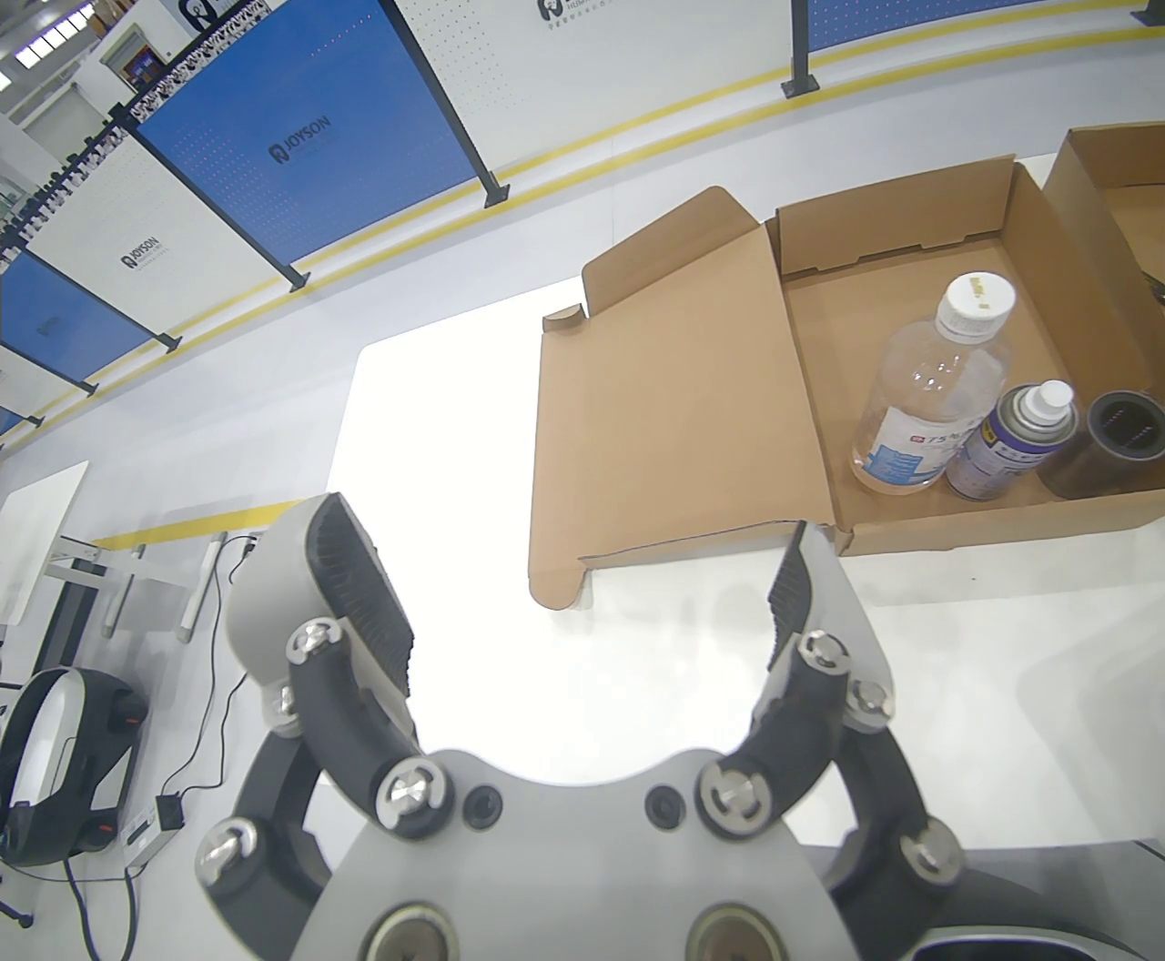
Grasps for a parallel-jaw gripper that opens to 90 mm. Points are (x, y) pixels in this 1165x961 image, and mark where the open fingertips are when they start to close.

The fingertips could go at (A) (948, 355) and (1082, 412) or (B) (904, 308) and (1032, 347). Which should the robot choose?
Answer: B

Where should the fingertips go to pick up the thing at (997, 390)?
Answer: [[878, 328], [1041, 358]]

